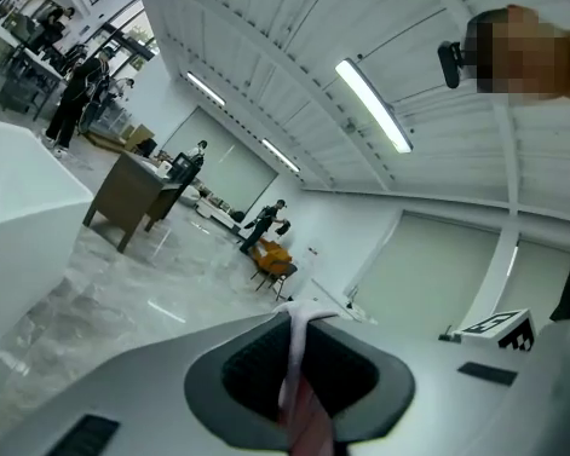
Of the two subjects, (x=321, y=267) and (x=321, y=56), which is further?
(x=321, y=267)

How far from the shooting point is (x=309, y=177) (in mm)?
4803

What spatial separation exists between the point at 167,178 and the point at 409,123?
2.783 meters

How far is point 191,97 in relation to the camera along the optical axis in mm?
3924

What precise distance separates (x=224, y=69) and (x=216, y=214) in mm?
3838

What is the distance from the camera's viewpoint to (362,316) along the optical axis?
1.936 metres

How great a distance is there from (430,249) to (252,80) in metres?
4.156

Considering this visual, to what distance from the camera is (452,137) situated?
142.3 cm

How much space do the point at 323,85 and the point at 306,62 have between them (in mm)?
384

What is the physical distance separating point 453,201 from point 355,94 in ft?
6.713

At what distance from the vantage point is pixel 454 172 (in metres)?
1.762

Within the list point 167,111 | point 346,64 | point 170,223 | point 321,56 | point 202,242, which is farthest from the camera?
point 167,111

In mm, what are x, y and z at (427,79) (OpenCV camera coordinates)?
(1321, -1384, 1119)

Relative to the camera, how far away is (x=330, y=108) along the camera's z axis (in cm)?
223.7

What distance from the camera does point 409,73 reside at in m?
1.194

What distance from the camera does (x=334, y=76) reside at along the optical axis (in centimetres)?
182.1

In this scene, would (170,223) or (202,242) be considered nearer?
(170,223)

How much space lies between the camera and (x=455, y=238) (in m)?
1.905

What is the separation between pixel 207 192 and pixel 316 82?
13.378 ft

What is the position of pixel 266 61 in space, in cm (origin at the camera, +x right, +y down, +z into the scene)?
(-30.5, -255.9, 219.5)

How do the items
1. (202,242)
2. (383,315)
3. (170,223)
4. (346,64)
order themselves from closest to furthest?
(346,64) → (383,315) → (170,223) → (202,242)

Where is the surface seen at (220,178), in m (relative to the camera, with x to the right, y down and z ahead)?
(-1.764, -1.351, 4.778)

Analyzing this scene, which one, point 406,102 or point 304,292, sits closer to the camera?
point 406,102
